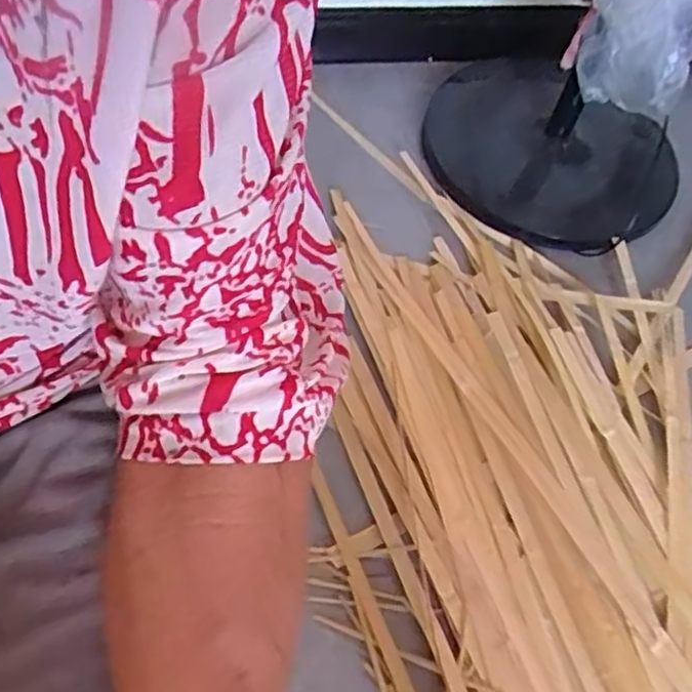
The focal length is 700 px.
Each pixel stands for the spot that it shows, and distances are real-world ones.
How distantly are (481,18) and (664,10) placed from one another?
0.311 m

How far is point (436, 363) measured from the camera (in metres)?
0.848

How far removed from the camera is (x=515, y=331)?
34.86 inches

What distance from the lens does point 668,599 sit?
71.2cm

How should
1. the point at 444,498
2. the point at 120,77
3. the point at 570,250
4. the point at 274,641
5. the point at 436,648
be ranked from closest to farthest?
the point at 120,77, the point at 274,641, the point at 436,648, the point at 444,498, the point at 570,250

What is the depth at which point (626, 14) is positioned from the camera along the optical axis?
822 mm

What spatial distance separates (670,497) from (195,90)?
0.758m

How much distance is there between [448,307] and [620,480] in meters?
0.288

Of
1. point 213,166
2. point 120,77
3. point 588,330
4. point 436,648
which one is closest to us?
point 120,77

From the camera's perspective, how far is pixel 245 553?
0.243 meters

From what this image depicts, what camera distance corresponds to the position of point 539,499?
763mm

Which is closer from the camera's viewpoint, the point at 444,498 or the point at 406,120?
the point at 444,498

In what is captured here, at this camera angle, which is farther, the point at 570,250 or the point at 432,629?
the point at 570,250

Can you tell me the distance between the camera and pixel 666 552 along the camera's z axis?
748 mm

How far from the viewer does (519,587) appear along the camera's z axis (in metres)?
0.717

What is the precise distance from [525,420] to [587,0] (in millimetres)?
541

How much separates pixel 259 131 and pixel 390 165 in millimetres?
860

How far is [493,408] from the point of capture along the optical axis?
32.13 inches

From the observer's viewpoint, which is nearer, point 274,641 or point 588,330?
point 274,641

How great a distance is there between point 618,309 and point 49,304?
81.0cm

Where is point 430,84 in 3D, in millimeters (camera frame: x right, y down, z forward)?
(135, -423, 1139)

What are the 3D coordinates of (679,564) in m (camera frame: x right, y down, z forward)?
(0.343, 0.225, 0.742)

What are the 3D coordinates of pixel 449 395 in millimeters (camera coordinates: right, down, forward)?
(121, 58, 828)
